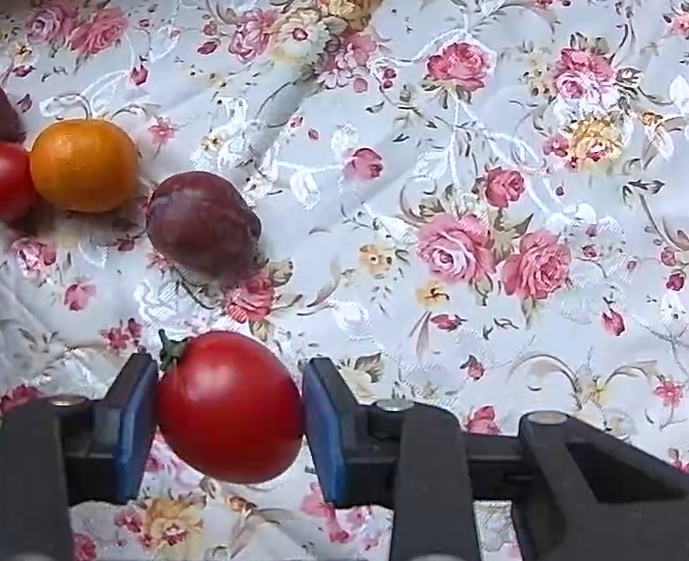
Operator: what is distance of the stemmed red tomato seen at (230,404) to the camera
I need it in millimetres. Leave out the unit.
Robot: 125
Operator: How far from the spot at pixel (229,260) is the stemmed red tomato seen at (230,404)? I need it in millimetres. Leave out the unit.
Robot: 141
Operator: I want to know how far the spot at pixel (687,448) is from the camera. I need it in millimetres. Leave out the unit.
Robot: 243
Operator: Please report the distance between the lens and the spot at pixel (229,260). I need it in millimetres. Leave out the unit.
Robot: 261
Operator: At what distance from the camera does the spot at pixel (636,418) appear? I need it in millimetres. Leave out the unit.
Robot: 248
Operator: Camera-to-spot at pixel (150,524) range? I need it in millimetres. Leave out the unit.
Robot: 250
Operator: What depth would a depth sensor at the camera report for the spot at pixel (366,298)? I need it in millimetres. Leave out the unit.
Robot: 266
